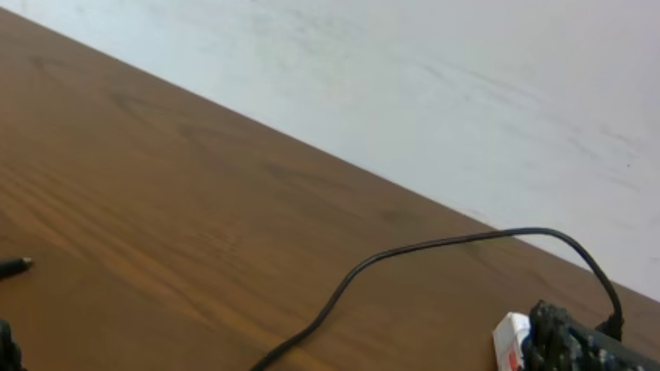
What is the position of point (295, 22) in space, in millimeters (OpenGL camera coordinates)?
(-41, 188, -580)

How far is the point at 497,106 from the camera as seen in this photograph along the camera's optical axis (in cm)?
57.8

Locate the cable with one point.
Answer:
(317, 323)

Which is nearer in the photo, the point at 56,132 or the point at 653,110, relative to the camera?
the point at 56,132

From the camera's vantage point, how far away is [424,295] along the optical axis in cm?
44.7

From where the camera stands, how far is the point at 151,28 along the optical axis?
612mm

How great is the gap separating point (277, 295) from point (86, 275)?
0.135 metres

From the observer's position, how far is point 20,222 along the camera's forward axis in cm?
32.7

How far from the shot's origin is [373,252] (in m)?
0.474

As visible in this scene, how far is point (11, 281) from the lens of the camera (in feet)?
0.930

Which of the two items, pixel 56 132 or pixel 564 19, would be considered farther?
pixel 564 19

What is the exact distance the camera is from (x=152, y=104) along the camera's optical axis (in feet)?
1.840

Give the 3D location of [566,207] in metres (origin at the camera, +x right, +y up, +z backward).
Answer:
(0.263, -0.025, -0.607)

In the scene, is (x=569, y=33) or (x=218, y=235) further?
(x=569, y=33)

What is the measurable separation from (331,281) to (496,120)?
29.1 cm

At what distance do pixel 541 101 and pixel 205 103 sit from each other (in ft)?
1.254

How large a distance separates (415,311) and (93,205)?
0.889ft

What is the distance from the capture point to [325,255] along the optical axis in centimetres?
44.0
